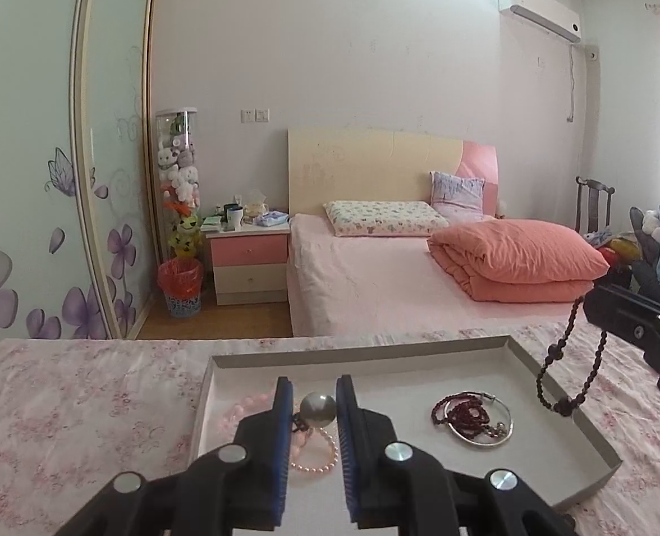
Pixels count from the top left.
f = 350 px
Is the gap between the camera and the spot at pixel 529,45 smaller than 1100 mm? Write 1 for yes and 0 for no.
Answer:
0
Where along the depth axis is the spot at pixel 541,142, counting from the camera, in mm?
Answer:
approx. 2345 mm
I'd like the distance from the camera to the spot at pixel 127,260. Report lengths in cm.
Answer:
approx. 161.3 cm
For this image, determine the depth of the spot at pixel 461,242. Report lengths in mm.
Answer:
approx. 1327 mm
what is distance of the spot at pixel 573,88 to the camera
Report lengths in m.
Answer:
approx. 2.197 m
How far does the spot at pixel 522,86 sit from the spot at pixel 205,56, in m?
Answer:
approx. 2.313 m
